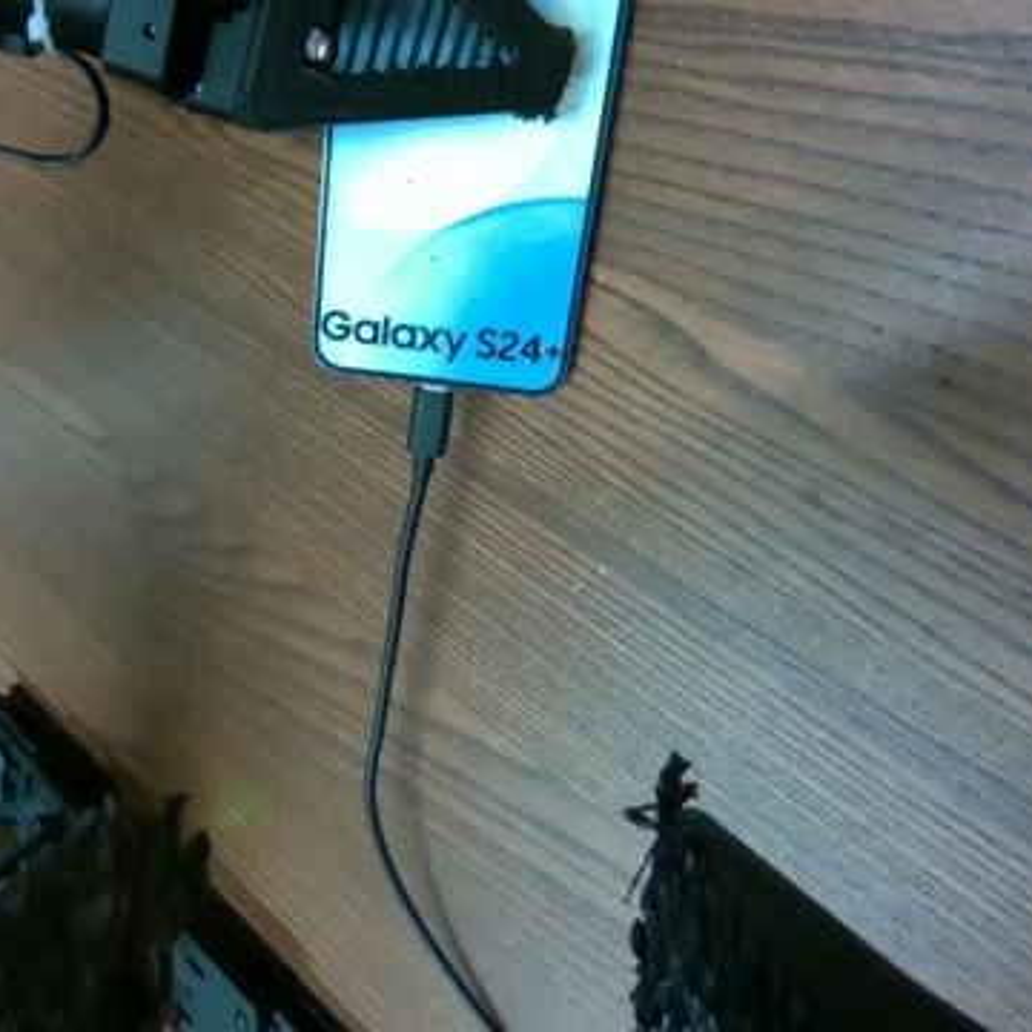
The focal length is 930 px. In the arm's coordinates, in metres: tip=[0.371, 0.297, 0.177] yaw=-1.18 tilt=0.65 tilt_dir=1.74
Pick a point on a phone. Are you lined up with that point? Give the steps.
Phone: pixel (460, 196)
Spot straight below the gripper: (853, 482)
Offset right in the image ≈ -0.116 m
Offset up in the image ≈ 0.070 m
Image right, in the arm's axes = (cos(yaw), sin(yaw)) = (cos(-1.18), sin(-1.18)) = (0.381, -0.925)
Image up, in the arm's axes = (-sin(yaw), cos(yaw)) = (0.925, 0.381)
Move = offset right × image right + offset up × image up = -0.116 × (0.381, -0.925) + 0.070 × (0.925, 0.381) = (0.021, 0.134) m
Goal = tip + move = (0.371, 0.297) + (0.021, 0.134) = (0.392, 0.431) m
Length of the move = √(0.021² + 0.134²) = 0.136 m
Lined up (within 0.02 m)? 0.136 ≥ 0.02, so no
